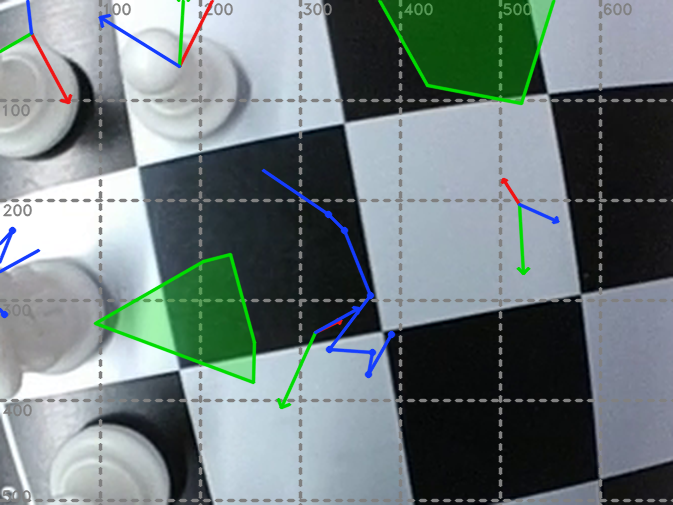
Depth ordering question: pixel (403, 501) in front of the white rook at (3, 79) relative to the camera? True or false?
false
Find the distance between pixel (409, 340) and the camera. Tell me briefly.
102 millimetres from the camera.
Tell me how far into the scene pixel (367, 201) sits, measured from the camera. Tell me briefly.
Roughly 101 millimetres from the viewpoint.
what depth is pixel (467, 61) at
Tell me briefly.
Close to 100 millimetres.
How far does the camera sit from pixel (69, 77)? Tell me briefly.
Depth: 96 millimetres.
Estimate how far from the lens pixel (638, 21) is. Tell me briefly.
It's roughly 100 millimetres from the lens.
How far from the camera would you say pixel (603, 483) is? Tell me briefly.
Looks like 104 millimetres.
